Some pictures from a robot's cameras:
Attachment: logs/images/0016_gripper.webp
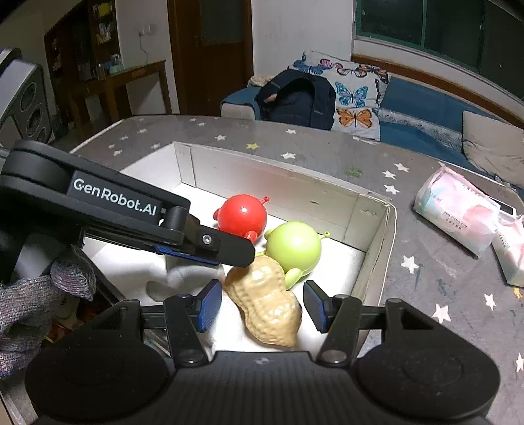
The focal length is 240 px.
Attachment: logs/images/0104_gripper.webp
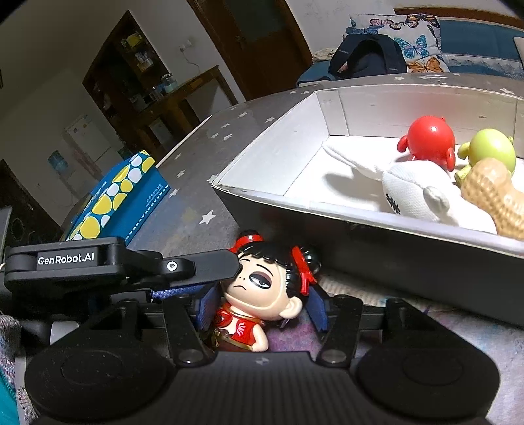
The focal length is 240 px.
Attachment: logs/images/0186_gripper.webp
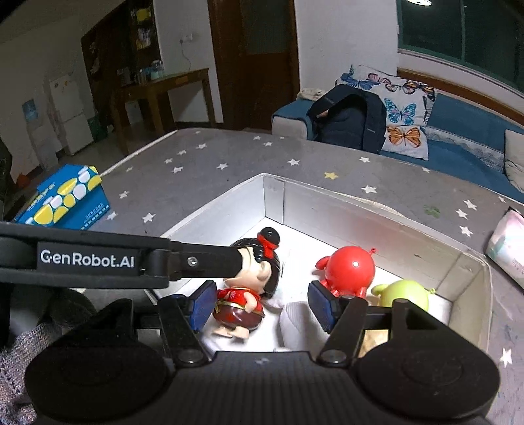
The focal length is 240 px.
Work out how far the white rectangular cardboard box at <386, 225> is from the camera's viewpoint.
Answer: about 0.223m
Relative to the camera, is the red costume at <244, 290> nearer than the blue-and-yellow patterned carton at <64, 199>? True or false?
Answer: true
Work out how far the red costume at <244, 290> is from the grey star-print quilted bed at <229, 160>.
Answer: about 0.359m
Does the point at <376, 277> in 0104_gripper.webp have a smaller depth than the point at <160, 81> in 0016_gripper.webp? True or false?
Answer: true
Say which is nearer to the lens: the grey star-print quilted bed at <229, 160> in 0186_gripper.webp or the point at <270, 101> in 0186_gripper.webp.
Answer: the grey star-print quilted bed at <229, 160> in 0186_gripper.webp
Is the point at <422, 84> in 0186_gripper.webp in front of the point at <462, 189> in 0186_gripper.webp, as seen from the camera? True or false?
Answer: false
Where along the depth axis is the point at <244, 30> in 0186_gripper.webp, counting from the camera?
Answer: about 1.846m
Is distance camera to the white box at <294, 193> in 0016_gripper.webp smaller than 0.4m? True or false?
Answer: true
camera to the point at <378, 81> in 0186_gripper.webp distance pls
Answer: about 1.244m
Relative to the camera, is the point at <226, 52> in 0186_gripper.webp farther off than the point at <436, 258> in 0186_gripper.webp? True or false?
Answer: true
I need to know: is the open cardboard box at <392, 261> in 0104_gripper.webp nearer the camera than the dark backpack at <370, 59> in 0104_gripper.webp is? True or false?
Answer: true
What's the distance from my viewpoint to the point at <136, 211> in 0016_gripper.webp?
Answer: about 0.083m
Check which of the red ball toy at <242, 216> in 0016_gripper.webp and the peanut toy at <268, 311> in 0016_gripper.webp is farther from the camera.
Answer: the red ball toy
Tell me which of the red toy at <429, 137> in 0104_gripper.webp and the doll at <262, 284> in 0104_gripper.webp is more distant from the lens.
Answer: the red toy
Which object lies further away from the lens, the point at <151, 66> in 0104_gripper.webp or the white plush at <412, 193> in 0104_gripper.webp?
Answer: the point at <151, 66> in 0104_gripper.webp
